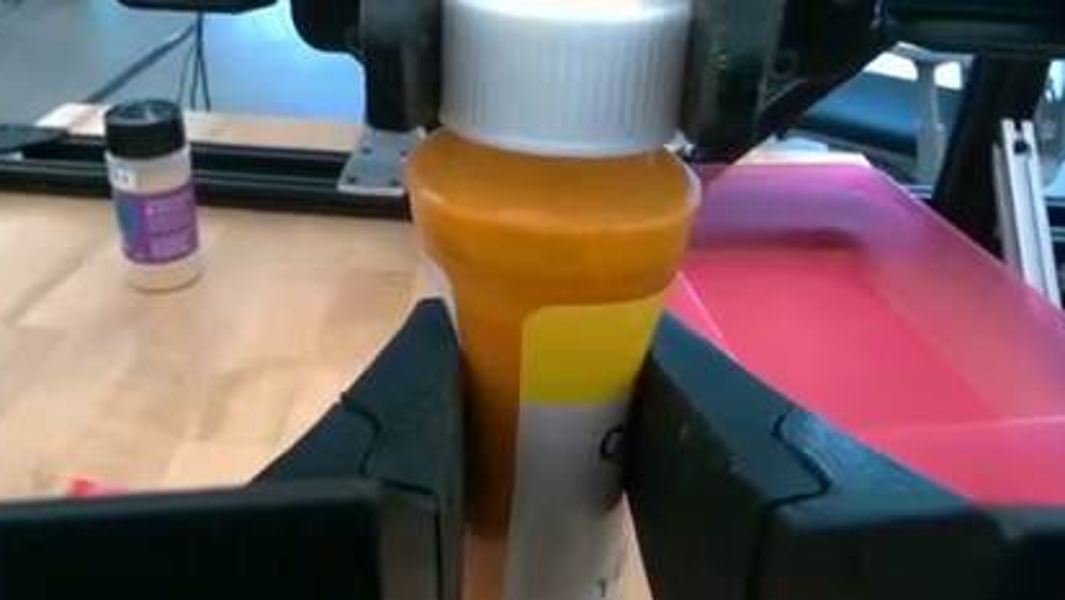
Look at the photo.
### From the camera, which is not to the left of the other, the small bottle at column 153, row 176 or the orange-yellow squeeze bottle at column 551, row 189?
the orange-yellow squeeze bottle

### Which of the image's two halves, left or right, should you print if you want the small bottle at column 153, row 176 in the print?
left

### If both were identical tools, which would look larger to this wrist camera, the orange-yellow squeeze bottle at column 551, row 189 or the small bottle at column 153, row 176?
the orange-yellow squeeze bottle

